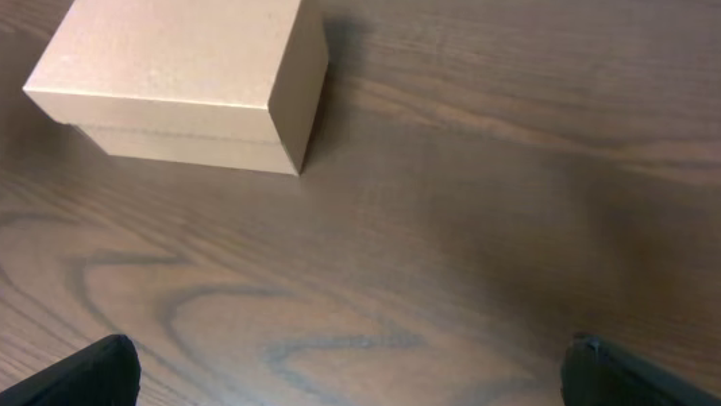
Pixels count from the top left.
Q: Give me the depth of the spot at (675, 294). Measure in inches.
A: About 12.2 in.
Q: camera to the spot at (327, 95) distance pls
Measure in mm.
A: About 410 mm.
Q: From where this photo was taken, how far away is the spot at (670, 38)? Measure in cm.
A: About 40.0 cm.
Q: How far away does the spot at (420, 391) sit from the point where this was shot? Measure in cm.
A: About 29.9 cm.
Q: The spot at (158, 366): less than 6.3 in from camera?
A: No.
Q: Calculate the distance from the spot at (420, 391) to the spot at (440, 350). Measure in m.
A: About 0.032 m.
